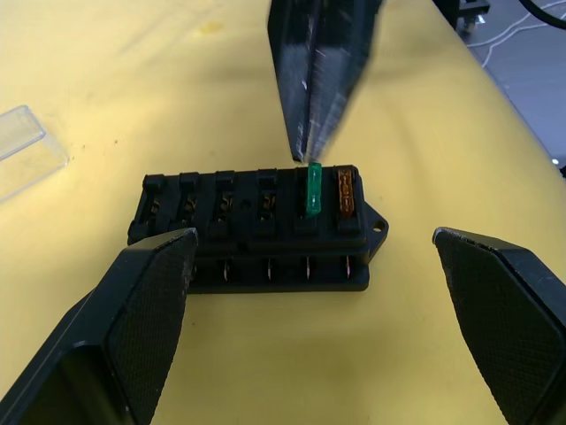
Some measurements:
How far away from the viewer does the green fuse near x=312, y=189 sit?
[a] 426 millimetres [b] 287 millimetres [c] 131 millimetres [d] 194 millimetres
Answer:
[c]
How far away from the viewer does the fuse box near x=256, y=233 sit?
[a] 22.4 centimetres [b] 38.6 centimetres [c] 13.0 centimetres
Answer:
[c]
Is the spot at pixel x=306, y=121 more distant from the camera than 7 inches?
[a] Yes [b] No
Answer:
[b]
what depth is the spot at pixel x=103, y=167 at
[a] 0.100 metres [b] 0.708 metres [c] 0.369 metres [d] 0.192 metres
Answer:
[d]
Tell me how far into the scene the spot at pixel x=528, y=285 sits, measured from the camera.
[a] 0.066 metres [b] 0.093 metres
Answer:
[a]
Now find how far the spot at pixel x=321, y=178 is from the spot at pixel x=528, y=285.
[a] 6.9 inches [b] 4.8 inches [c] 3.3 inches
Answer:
[c]
